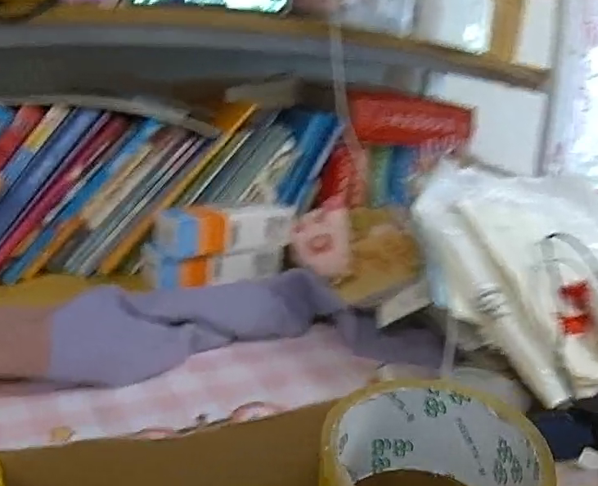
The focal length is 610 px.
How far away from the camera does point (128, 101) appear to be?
0.609 metres

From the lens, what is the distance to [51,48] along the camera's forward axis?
0.668 meters

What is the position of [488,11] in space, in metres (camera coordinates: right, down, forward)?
(0.238, -0.292, 0.696)

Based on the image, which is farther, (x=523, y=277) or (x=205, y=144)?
(x=205, y=144)

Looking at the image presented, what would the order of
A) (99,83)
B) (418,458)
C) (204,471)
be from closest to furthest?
(418,458) → (204,471) → (99,83)

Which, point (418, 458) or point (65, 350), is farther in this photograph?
point (65, 350)

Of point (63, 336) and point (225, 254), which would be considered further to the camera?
point (225, 254)

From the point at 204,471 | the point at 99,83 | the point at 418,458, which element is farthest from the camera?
the point at 99,83

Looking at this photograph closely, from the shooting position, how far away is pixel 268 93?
742 mm

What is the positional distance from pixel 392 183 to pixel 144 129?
38.7 cm

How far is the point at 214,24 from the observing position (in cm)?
55.5

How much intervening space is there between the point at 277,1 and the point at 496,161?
17.75 inches

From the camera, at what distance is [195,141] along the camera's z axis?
0.655 m

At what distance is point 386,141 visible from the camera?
0.802 m

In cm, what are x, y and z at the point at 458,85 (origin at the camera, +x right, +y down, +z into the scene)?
(27.7, -27.8, 101.4)

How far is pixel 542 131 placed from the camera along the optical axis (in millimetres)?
796

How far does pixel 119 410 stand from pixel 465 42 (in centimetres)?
55.6

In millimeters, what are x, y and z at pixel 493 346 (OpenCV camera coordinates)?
(183, 89, 546)

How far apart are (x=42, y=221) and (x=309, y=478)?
412 mm

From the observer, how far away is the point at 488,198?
2.237 ft

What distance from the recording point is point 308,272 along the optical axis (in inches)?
26.13

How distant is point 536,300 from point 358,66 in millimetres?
526

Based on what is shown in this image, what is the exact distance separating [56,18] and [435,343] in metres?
0.490
